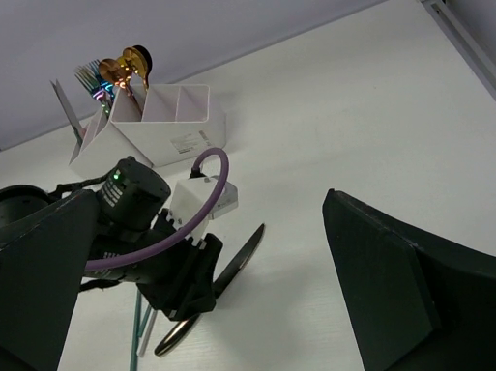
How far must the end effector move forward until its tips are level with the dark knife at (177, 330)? Estimated 55 millimetres.
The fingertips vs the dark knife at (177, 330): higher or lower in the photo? In the photo, the fingertips appear higher than the dark knife at (177, 330).
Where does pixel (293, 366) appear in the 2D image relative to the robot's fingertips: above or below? In the 2D image, pixel (293, 366) is below the robot's fingertips.
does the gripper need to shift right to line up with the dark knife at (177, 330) No
